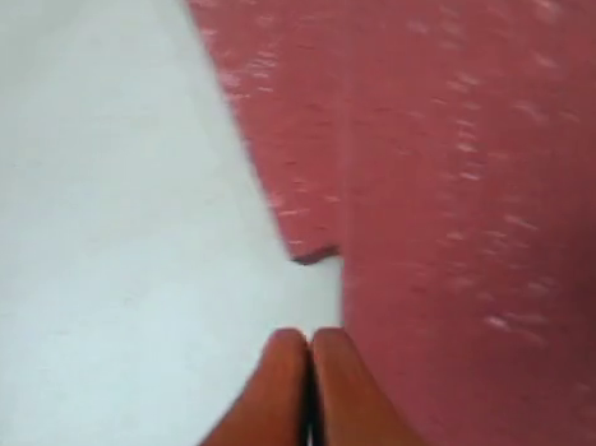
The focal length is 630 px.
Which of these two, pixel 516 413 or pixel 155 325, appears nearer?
pixel 516 413

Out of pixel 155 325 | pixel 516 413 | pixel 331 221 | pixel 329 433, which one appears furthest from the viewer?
pixel 155 325

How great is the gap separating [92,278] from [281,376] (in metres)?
0.238

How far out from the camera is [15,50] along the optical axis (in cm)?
33.0

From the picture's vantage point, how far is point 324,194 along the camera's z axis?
0.810ft

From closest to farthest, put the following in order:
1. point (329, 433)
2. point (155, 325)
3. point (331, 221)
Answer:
point (329, 433) → point (331, 221) → point (155, 325)

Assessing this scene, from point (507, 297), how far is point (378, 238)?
1.85 inches

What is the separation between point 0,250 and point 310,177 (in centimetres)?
17.4

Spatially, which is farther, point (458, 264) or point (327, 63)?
point (327, 63)

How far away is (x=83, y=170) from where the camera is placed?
0.319 m

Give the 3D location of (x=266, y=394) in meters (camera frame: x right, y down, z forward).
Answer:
(-0.005, 0.025, 0.090)

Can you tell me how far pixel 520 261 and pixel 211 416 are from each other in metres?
0.163

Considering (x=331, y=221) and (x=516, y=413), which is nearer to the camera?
(x=516, y=413)

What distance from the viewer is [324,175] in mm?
247

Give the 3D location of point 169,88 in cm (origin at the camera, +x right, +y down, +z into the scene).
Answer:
(-6.5, -6.8, 31.6)

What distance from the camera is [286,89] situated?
25.2 centimetres

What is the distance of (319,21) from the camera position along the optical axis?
248 mm

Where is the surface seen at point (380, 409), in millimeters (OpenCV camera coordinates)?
(11, 26, 87)

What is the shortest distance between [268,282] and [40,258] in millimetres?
117

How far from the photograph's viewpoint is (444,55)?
215mm

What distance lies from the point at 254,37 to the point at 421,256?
113mm

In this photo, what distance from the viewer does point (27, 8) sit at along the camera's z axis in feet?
1.088

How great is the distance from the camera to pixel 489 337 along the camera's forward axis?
0.213 metres
